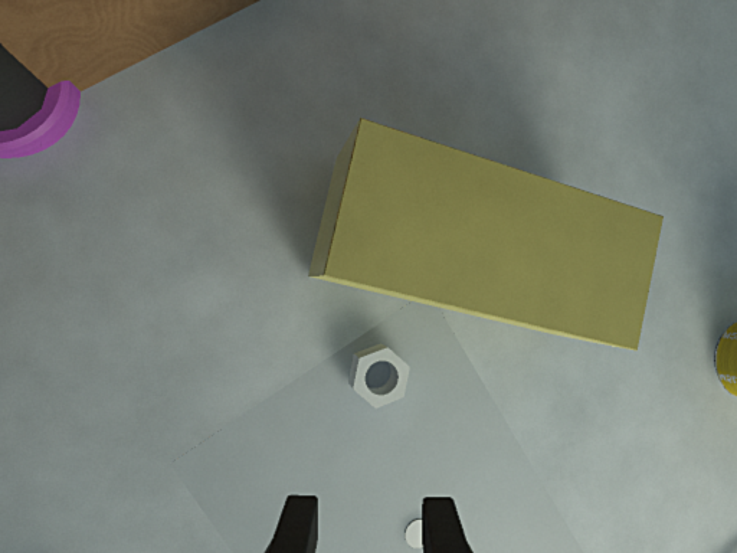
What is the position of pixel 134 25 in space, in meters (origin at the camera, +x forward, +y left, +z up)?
(0.265, 0.141, 0.151)

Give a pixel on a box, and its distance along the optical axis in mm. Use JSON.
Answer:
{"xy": [484, 239], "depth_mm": 261}

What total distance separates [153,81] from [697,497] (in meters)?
0.571

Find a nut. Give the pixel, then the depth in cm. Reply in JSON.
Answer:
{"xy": [392, 383], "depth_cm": 32.9}

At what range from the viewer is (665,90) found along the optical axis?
0.399m

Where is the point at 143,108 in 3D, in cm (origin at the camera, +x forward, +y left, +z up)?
(30.1, 15.4, 11.4)

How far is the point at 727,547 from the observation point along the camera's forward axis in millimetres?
414

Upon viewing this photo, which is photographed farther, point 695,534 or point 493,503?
point 695,534

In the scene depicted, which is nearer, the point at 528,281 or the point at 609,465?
the point at 528,281

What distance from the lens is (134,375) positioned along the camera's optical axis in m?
0.300

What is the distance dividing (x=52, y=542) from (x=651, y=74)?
0.590 m

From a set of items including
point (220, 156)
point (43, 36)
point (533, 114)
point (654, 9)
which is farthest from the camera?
point (654, 9)

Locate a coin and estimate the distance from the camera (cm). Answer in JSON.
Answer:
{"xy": [413, 533], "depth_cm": 34.2}

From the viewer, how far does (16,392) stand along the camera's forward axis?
0.933 ft

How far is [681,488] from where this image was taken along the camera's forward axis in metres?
0.402

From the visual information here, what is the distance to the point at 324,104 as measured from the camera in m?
0.329

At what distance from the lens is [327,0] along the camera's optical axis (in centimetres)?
33.0

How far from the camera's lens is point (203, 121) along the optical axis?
0.310m

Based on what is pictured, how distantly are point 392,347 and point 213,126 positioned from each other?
0.207 m

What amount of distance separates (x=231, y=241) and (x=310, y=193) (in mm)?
67
